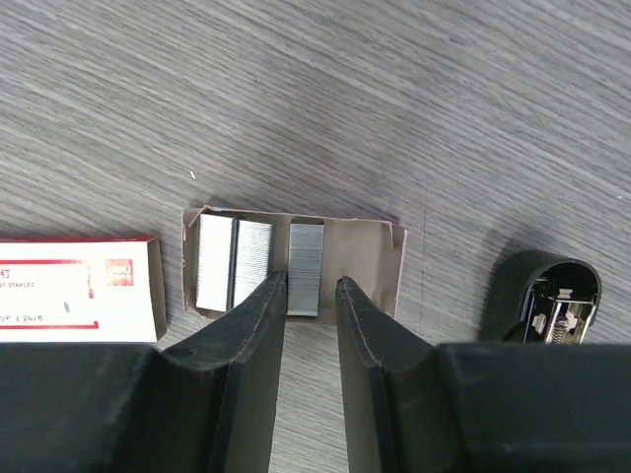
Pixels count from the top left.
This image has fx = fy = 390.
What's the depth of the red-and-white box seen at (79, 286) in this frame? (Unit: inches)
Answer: 5.4 inches.
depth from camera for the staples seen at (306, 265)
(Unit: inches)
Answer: About 5.6 inches from the camera.
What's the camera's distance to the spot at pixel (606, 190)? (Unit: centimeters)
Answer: Roughly 14.5 centimeters.
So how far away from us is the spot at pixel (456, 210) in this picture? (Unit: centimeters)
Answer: 14.5 centimeters.
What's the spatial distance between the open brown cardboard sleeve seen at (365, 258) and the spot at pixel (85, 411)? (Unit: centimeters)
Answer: Approximately 12.1 centimeters.
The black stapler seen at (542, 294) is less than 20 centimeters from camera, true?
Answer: yes
